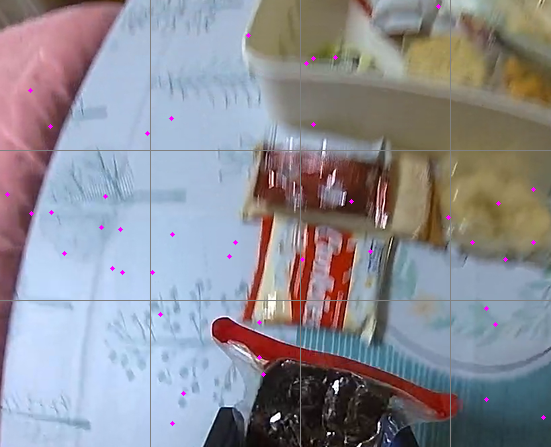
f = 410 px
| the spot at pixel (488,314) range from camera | 23.3 centimetres |
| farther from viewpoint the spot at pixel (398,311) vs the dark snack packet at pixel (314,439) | The spot at pixel (398,311) |
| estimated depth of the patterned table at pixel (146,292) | 26.1 centimetres |
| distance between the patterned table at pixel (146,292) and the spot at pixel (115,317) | 2.7 centimetres |
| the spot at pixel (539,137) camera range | 21.1 centimetres |
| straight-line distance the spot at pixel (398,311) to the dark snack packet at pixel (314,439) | 15.5 centimetres |
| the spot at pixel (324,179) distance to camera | 24.8 centimetres |
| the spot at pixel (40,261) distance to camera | 28.1 centimetres |
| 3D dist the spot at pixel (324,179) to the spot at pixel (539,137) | 13.6 centimetres |
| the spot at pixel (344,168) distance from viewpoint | 24.6 centimetres |
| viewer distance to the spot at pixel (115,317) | 25.6 centimetres |
